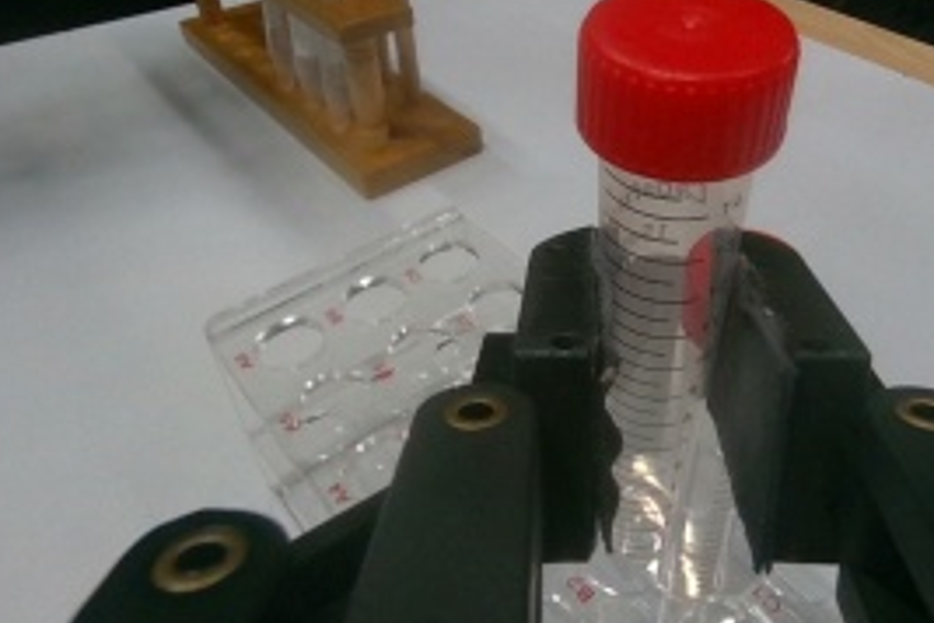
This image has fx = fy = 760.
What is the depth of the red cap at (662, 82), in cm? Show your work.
Actual size ≈ 1.7 cm
Endpoints: (578, 82), (792, 82)
Size in pixels = 792 - 578 = 214 px
Distance = focal length × actual size / size in pixels = 760 × 1.7 / 214 = 6.0 cm
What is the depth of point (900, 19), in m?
1.69
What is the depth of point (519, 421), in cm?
7.0
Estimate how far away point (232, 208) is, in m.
0.35
